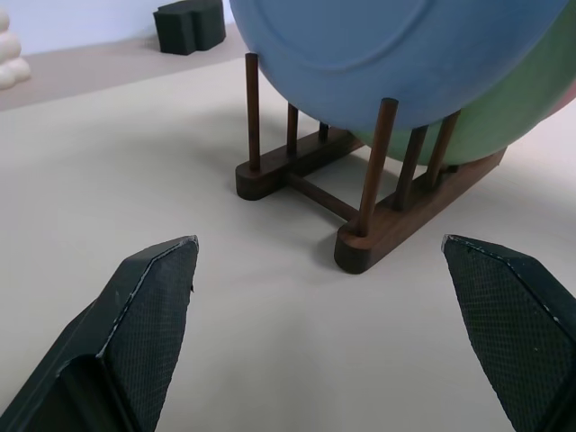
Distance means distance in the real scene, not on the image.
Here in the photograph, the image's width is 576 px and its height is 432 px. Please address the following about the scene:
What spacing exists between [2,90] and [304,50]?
0.432 metres

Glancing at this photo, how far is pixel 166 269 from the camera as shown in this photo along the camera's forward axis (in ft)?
0.262

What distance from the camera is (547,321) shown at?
62 millimetres

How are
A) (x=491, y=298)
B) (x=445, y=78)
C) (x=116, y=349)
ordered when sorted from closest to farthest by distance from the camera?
(x=116, y=349) < (x=491, y=298) < (x=445, y=78)

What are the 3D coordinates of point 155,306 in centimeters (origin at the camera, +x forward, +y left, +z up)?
(7.3, 2.8, -1.8)

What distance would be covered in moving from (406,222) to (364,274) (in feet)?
0.155

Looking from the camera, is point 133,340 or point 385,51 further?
point 385,51

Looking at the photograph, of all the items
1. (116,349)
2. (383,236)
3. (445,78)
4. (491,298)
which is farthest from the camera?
(383,236)

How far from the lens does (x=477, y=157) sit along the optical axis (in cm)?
24.5

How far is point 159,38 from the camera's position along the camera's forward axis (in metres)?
0.541

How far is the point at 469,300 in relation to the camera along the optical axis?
0.090m

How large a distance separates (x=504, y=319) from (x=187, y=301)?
0.245ft

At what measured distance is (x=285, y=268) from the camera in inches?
8.14

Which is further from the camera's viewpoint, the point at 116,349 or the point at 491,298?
the point at 491,298

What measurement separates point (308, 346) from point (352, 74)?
0.430 feet

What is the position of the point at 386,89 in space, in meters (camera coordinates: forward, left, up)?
(0.168, -0.046, 0.060)

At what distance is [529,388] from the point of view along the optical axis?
67 millimetres

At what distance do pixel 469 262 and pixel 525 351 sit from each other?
0.026 m

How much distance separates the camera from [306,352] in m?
0.158

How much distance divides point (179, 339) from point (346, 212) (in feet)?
0.537

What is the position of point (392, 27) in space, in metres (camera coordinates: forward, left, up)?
(0.148, -0.043, 0.080)

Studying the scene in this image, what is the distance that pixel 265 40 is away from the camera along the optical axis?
7.87 inches

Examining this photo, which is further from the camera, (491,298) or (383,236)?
(383,236)
